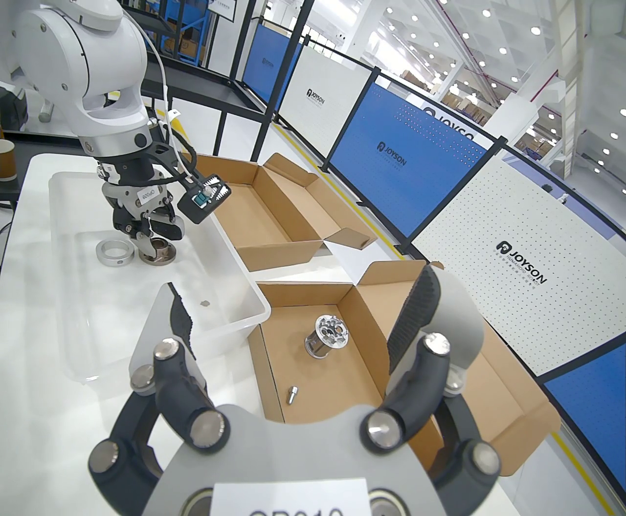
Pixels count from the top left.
Prompt: Estimate the extra distance from the camera to the small bolt at [292, 393] compared with the point at [264, 502].
Response: ~264 millimetres

Prompt: Work out how far the point at [356, 376] is from the camera's viewpoint.
Response: ~372 millimetres

Prompt: camera to the point at [125, 435] distance pls
Response: ~63 millimetres

Prompt: Estimate the real-world distance between the point at [103, 55] and the small bolt at [292, 393].
Response: ~418 millimetres

Prompt: Tell me the distance from the camera to the point at [365, 483].
Response: ~47 millimetres

